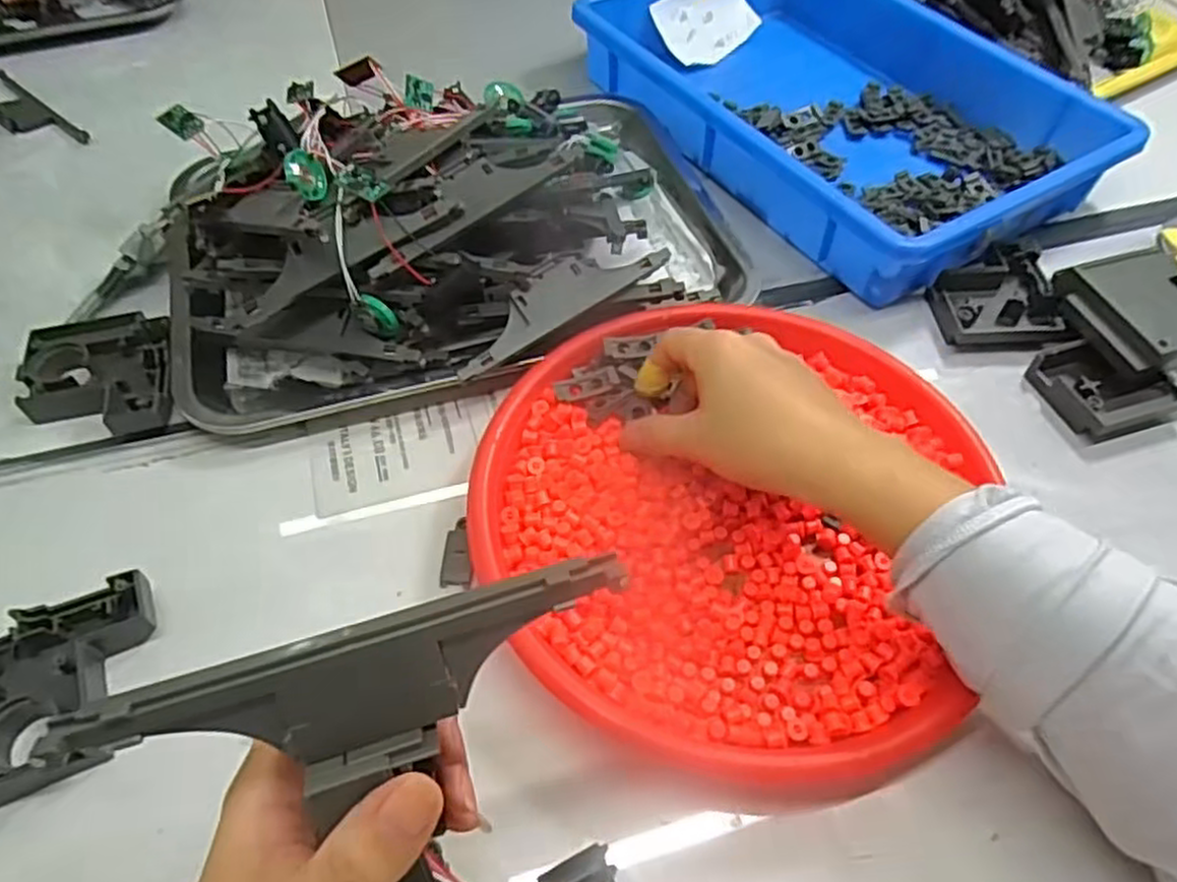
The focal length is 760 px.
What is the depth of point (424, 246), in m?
0.423
